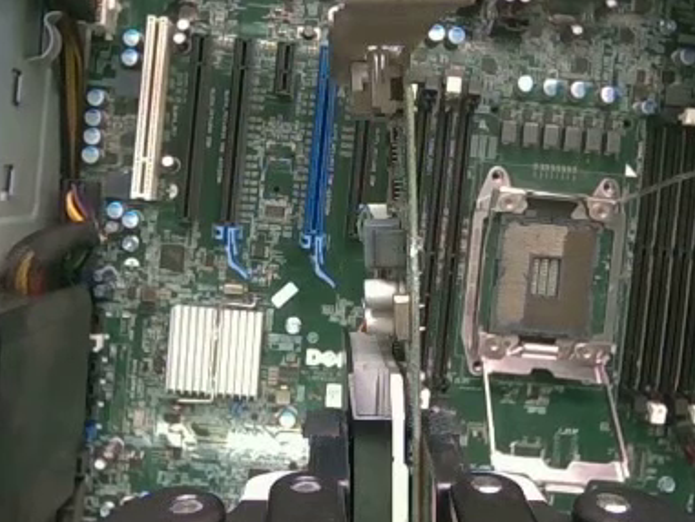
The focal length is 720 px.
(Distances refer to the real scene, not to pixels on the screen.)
Let me check the distance from pixel [632, 460] to pixel [451, 373].
=> Approx. 4.0 inches
How much distance separates the camera from pixel [88, 93]?
=> Approx. 13.2 inches
Pixel [632, 460] is how far from the camera?
=> Approx. 14.4 inches
the CPU socket near [549, 265] further than 20 inches from cam
Answer yes or no.
=> No
Depth to pixel [228, 331], please.
=> Approx. 13.7 inches
